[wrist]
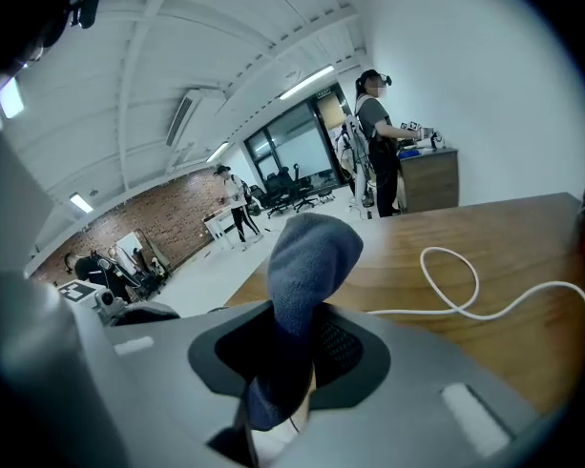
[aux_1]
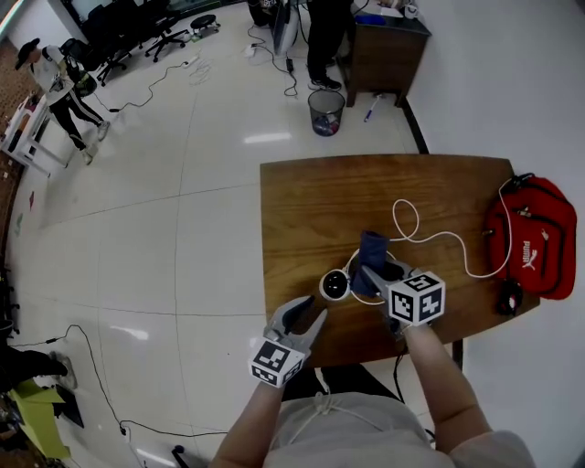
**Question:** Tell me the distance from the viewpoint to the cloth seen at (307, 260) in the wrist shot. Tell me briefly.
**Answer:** Looks like 0.3 feet.

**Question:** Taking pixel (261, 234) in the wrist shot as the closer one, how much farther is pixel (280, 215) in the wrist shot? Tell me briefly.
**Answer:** About 2.2 feet further away.

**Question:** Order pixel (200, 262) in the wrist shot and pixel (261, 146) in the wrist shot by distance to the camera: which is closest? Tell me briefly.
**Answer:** Pixel (200, 262) in the wrist shot is nearer the lens.

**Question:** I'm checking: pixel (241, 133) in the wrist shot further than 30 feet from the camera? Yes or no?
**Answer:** no

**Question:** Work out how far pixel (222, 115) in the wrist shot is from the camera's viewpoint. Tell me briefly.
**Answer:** The depth is 8.2 feet.

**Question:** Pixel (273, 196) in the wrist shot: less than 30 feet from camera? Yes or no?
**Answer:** yes

